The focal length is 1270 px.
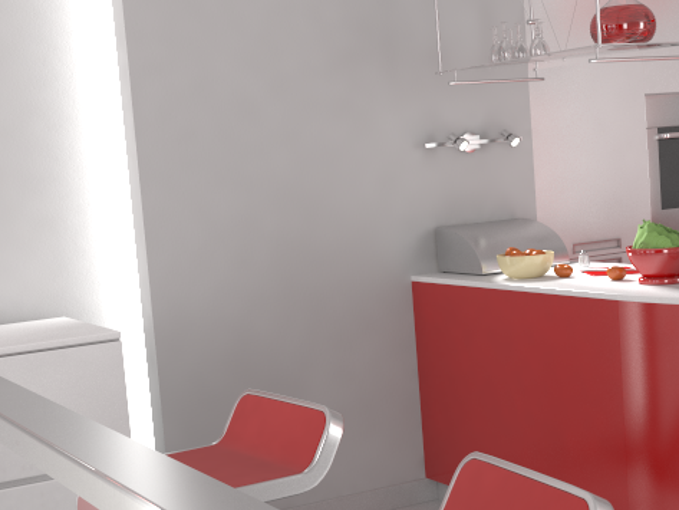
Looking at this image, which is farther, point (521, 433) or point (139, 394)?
point (139, 394)

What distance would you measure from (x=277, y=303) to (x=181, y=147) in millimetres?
660

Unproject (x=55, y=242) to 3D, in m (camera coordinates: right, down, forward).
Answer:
(-0.98, -0.04, 4.43)

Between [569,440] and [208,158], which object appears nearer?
[569,440]

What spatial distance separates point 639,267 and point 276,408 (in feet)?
5.53

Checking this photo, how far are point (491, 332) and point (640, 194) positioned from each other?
1331 millimetres

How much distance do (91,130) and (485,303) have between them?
4.93ft

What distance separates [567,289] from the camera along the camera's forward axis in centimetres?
402

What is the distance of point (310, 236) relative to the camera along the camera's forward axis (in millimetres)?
4654

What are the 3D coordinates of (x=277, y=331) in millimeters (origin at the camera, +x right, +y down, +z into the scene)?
(-222, 276, 4603)

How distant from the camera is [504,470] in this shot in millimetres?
1967

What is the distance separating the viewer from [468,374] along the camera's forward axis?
180 inches

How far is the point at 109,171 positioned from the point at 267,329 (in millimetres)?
788

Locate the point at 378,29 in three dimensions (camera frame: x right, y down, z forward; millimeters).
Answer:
(145, -836, 4761)

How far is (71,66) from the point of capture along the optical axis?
444 cm

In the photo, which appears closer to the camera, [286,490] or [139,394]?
[286,490]

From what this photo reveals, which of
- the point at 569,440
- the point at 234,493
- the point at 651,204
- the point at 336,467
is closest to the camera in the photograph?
the point at 234,493

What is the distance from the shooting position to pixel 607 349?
3864mm

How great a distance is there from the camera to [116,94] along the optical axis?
452cm

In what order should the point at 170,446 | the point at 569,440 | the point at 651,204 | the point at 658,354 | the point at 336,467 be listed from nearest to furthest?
the point at 658,354 < the point at 569,440 < the point at 170,446 < the point at 336,467 < the point at 651,204

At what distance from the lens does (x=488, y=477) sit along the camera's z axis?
78.6 inches

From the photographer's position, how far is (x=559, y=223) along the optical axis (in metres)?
5.18

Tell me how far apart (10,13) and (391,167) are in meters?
1.46
